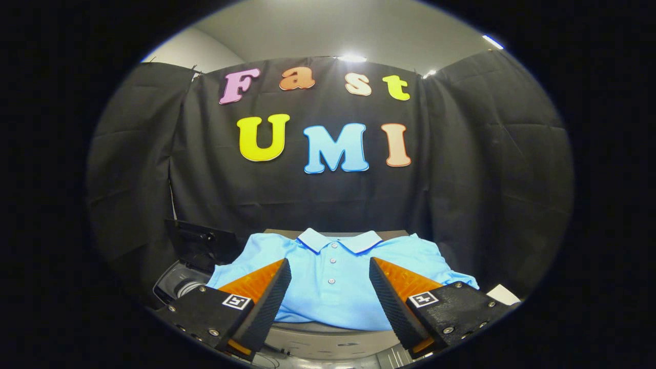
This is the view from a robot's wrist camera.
Distance of the point at [264, 87] from camera < 2 m?
Answer: Yep
What's the distance to the point at [273, 245] from the camera position? Use a full sentence.
Answer: Seen from the camera, the point at [273, 245] lies at a depth of 0.295 m.
Tell me if the point at [353, 259] is nearer to the camera than 0.2 m.
Answer: Nope
Distance of the point at [207, 179] from the lens? Use a full sentence.
Answer: Measured from the camera, the point at [207, 179] is 0.789 m away.
For this image, determine the depth of the point at [363, 173]. Use a full sentence.
Answer: From the lens, the point at [363, 173] is about 0.918 m away.
Please give distance of the point at [353, 259] from the point at [273, 245]. Use a full sentence.
Answer: The direct distance between the point at [353, 259] and the point at [273, 245] works out to 0.153 m.
